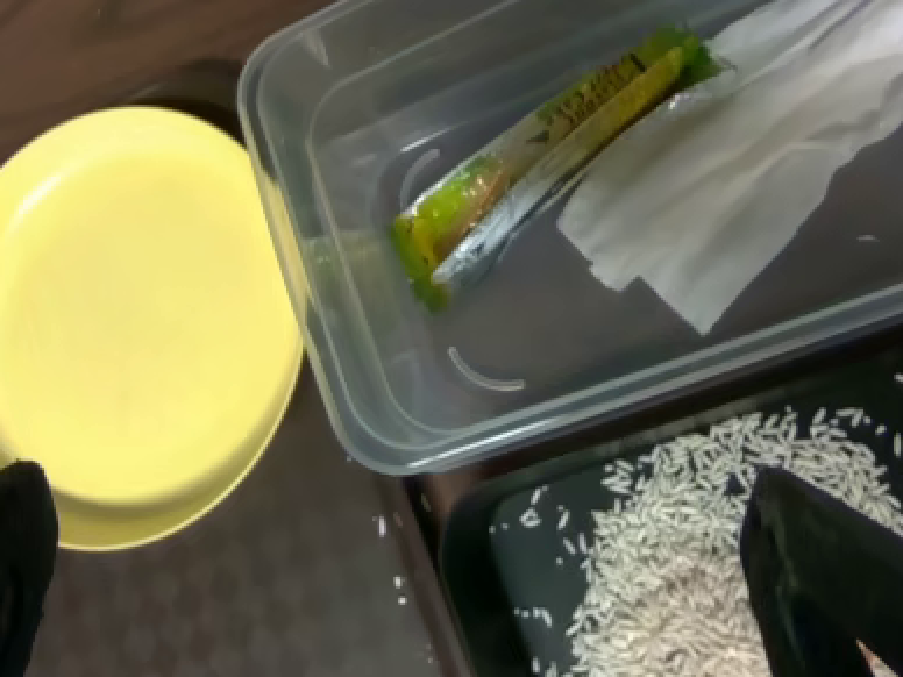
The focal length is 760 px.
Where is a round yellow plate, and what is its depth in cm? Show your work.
Position in the image: (112, 343)
Opposite edges: (48, 134), (162, 536)
Span in pixels = √((162 − 48)² + (536 − 134)²) = 418 px
Actual span ≈ 18.6 cm
Depth = focal length × actual span ÷ span in pixels = 760 × 18.6 ÷ 418 = 33.8 cm
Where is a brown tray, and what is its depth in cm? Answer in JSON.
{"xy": [264, 596], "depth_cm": 29.4}
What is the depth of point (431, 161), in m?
0.299
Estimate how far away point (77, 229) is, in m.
0.349
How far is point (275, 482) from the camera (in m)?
0.302
